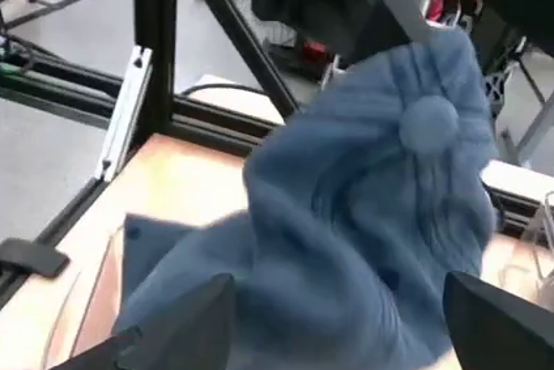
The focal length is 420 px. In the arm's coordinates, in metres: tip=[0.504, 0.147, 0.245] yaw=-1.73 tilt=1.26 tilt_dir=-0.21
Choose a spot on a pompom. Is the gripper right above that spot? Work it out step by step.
Pompom: pixel (431, 117)
Where the gripper would land: (334, 292)
Offset right in the image ≈ 0.020 m
Offset up in the image ≈ 0.033 m
Image right, in the arm's axes = (cos(yaw), sin(yaw)) = (cos(-1.73), sin(-1.73)) = (-0.159, -0.987)
Image up, in the arm's axes = (-sin(yaw), cos(yaw)) = (0.987, -0.159)
Move = offset right · image right + offset up · image up = 0.020 · (-0.159, -0.987) + 0.033 · (0.987, -0.159) = (0.029, -0.025) m
Target = tip + move = (0.504, 0.147) + (0.029, -0.025) = (0.533, 0.122) m
Distance to move = √(0.029² + (-0.025)²) = 0.038 m
Lined up (within 0.02 m)? 0.038 ≥ 0.02, so no
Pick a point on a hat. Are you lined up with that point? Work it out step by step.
Hat: pixel (373, 242)
Where the gripper would land: (334, 292)
Offset right in the image ≈ 0.011 m
Offset up in the image ≈ 0.016 m
Image right, in the arm's axes = (cos(yaw), sin(yaw)) = (cos(-1.73), sin(-1.73)) = (-0.159, -0.987)
Image up, in the arm's axes = (-sin(yaw), cos(yaw)) = (0.987, -0.159)
Move = offset right · image right + offset up · image up = 0.011 · (-0.159, -0.987) + 0.016 · (0.987, -0.159) = (0.014, -0.013) m
Target = tip + move = (0.504, 0.147) + (0.014, -0.013) = (0.518, 0.134) m
Distance to move = √(0.014² + (-0.013)²) = 0.019 m
Lined up (within 0.02 m)? 0.019 < 0.02, so yes
